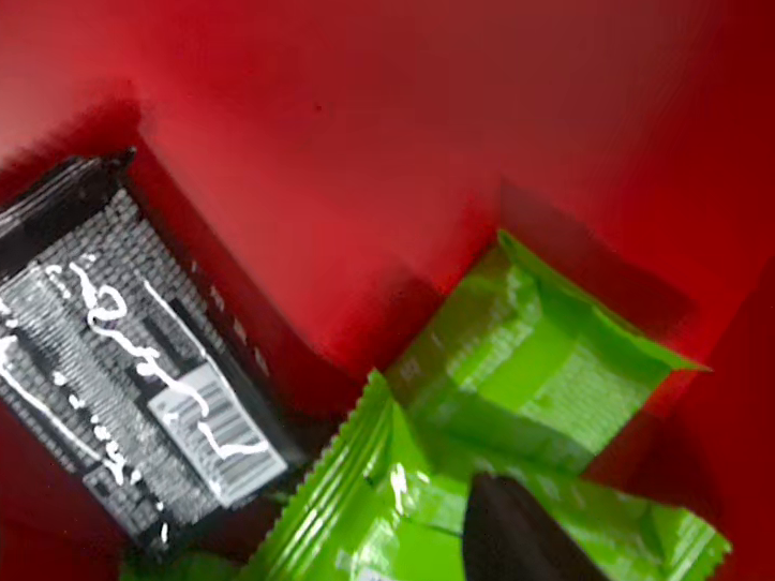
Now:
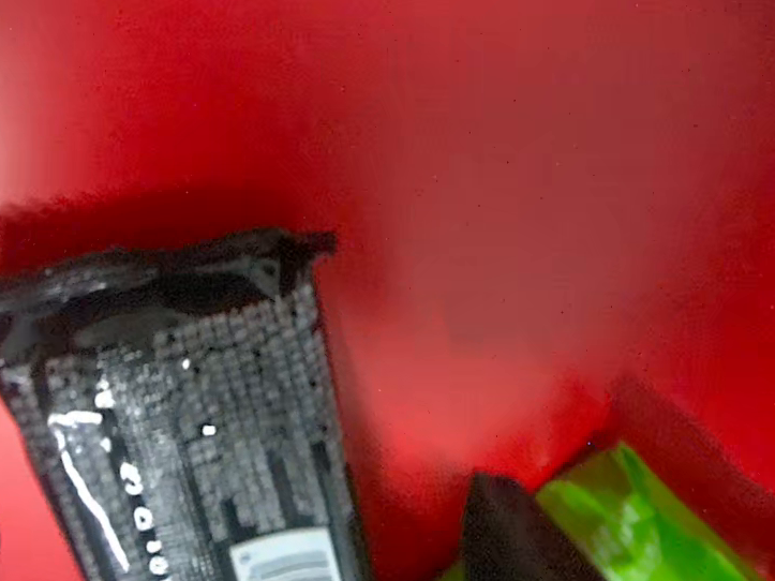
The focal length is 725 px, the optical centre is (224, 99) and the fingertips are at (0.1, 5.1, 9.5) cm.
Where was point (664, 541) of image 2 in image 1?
[544, 302]
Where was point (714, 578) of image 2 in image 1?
[598, 333]
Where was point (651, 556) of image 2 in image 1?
[533, 312]
